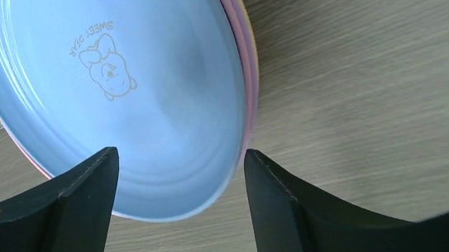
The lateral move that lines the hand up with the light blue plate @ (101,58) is 4.8cm left.
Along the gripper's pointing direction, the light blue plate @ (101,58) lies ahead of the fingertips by 6.9cm.
